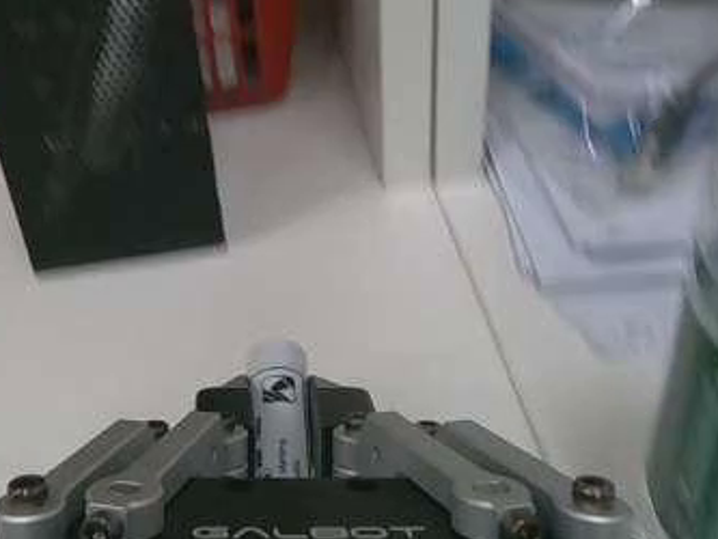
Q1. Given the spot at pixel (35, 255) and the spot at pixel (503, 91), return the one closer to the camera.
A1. The spot at pixel (35, 255)

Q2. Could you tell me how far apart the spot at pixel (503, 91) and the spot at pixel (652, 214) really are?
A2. 3.6in

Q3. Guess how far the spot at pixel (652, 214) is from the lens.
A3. 11.5in

